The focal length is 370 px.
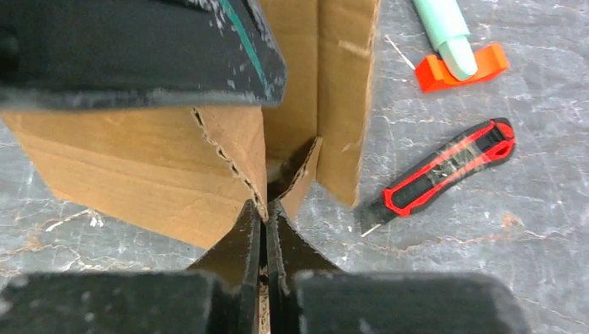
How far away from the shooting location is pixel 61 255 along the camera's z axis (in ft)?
0.852

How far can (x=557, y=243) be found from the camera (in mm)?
329

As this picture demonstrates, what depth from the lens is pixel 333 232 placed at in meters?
0.299

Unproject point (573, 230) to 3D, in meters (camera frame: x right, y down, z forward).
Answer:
(0.244, 0.056, 0.335)

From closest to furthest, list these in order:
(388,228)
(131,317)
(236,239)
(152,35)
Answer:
(131,317)
(152,35)
(236,239)
(388,228)

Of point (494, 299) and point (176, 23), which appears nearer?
point (494, 299)

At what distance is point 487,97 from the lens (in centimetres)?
36.0

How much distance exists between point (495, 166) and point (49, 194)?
376 mm

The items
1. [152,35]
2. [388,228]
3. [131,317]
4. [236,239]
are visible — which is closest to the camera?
[131,317]

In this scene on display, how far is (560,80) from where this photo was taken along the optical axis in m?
0.379

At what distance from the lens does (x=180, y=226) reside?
0.202m

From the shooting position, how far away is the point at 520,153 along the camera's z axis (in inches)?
13.71

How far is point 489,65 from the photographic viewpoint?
0.346 metres

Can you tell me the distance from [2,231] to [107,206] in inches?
4.39

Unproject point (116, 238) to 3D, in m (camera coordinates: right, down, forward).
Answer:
(-0.136, 0.055, 0.270)

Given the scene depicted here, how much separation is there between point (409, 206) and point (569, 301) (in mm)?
157

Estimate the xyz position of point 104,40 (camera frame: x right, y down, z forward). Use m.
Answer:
(-0.034, -0.023, 0.063)

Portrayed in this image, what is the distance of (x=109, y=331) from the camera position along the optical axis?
0.030 meters

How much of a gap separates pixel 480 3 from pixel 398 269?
29.0cm

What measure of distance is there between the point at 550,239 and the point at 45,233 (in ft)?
1.362

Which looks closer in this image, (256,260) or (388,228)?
(256,260)

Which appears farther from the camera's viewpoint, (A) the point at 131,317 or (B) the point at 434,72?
(B) the point at 434,72

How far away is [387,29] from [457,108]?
10.1 cm
